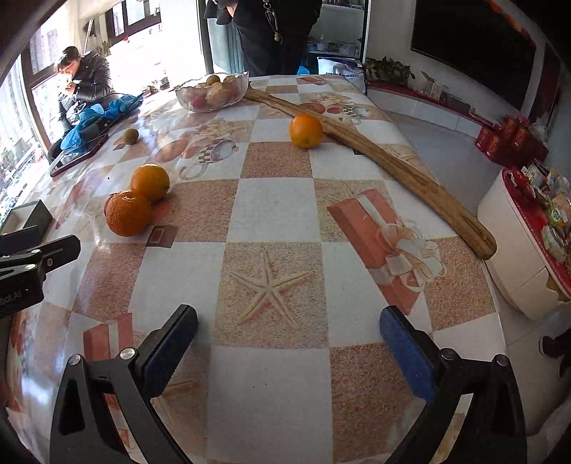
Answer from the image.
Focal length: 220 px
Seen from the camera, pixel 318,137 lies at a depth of 8 inches.
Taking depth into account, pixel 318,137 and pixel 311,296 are 6 inches apart.
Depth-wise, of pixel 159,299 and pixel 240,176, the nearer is pixel 159,299.
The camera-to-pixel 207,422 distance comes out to 3 inches.
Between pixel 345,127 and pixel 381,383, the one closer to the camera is pixel 381,383.
